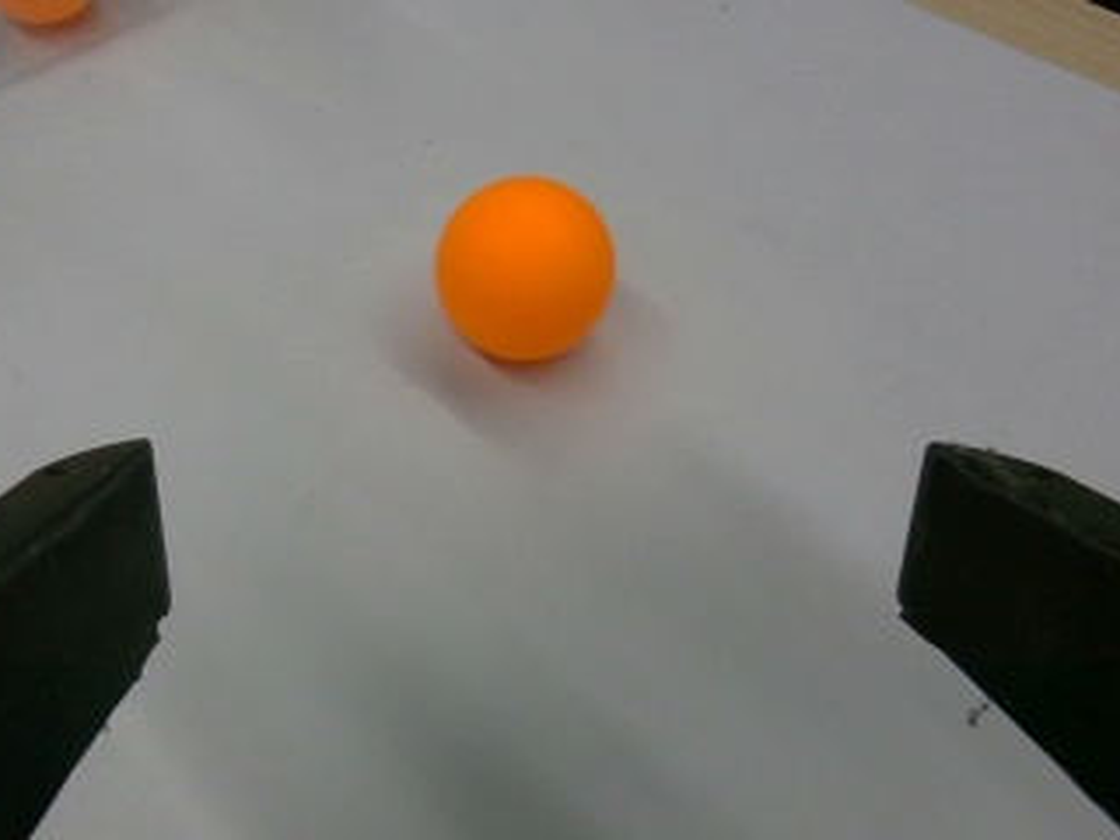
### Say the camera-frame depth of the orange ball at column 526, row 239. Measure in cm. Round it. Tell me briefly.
Somewhere near 15 cm.

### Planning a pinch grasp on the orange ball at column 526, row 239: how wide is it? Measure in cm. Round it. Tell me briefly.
Maybe 4 cm.

